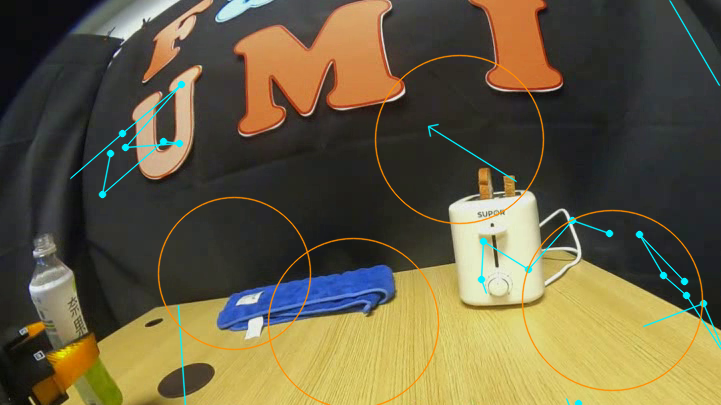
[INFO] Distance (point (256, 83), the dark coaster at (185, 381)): 0.663 m
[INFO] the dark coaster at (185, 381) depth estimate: 0.332 m
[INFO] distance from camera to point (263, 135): 0.685 m
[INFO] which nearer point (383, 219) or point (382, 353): point (382, 353)
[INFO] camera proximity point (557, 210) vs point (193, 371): point (193, 371)
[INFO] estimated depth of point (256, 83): 0.671 m
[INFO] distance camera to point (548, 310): 0.334 m
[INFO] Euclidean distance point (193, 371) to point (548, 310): 0.512 m
